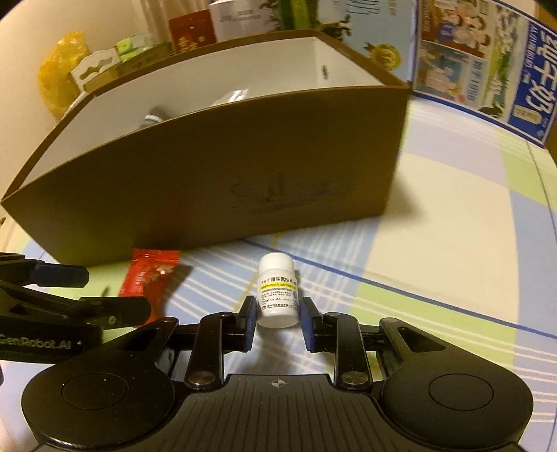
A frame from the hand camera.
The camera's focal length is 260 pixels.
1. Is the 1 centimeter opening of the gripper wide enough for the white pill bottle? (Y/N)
N
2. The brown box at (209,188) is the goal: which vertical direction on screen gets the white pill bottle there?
Up
